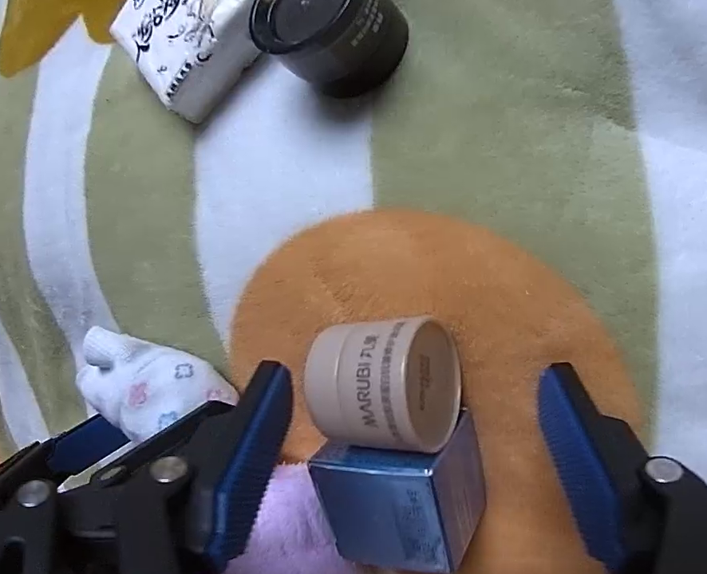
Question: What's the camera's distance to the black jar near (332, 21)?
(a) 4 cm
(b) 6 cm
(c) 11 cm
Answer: c

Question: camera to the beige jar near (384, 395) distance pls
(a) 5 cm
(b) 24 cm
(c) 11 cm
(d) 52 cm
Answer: c

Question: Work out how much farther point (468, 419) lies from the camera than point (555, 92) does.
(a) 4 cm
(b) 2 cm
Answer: b

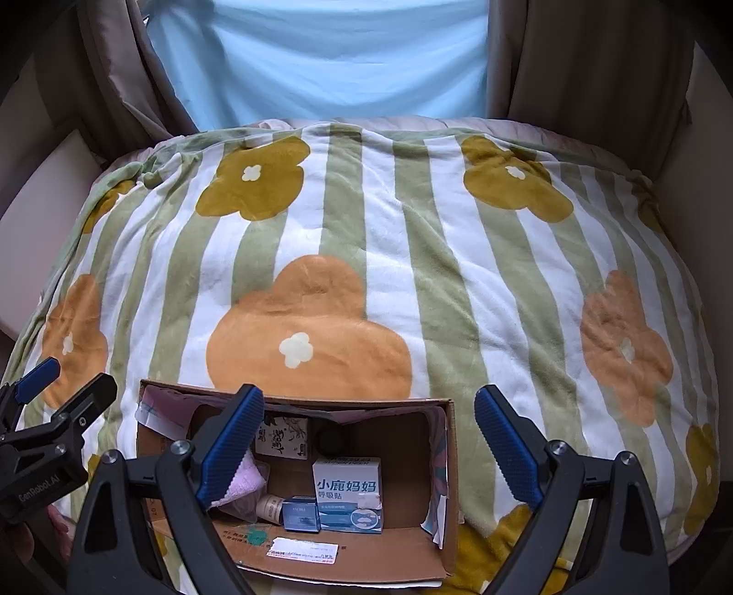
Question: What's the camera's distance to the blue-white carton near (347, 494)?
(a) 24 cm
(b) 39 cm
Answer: a

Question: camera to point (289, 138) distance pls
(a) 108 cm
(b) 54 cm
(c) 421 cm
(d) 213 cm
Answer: b

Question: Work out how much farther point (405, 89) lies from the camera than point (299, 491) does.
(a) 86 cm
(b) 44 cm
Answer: b

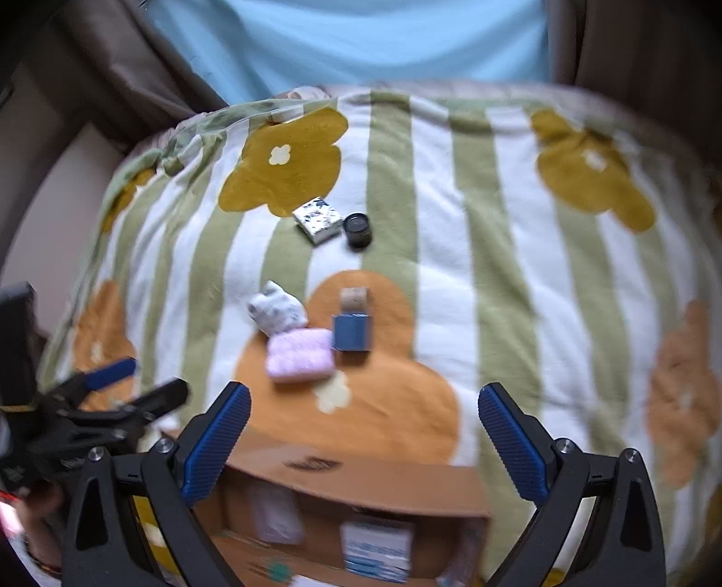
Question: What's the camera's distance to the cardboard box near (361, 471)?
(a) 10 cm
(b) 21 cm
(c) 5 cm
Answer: b

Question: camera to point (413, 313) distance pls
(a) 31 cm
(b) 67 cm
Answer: a

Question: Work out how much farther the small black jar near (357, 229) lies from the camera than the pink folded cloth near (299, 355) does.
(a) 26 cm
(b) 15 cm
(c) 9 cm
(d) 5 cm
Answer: d

